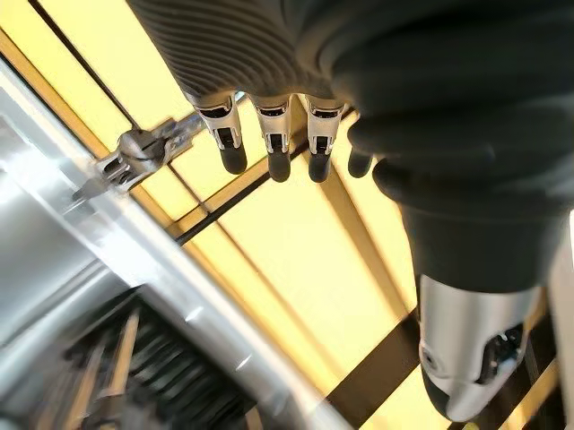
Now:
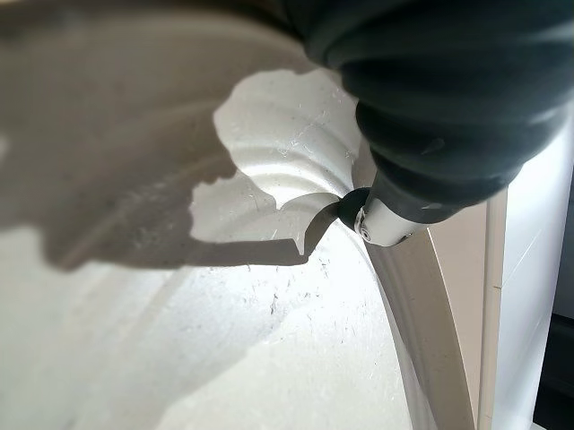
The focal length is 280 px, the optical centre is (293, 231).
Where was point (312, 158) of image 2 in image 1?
out of view
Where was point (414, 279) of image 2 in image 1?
out of view
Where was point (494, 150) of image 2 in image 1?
moved
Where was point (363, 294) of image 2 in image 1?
out of view
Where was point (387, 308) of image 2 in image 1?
out of view
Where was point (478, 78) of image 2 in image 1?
on the gripper
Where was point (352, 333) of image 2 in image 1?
out of view
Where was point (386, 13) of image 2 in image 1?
on the gripper
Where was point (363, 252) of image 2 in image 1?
out of view
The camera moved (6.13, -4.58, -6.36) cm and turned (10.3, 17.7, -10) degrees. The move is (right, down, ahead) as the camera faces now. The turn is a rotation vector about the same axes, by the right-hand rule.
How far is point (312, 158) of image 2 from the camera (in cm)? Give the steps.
Match in image 1: out of view, so can't triangulate
Depth by eye ≈ 11.3 cm
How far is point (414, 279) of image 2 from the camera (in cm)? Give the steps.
Match in image 1: out of view, so can't triangulate
Depth by eye ≈ 15.9 cm
